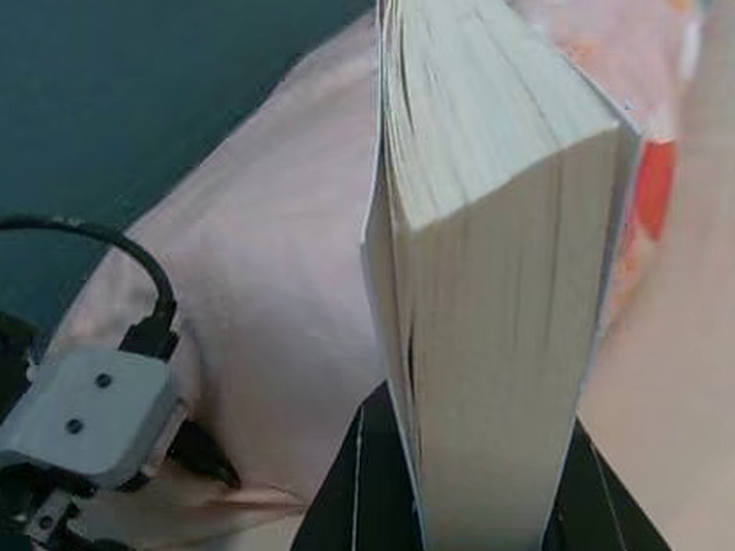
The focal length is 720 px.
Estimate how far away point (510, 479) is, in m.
0.06
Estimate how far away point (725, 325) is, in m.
0.35
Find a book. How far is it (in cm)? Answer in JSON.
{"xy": [502, 179], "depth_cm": 5.6}
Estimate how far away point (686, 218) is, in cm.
41.6
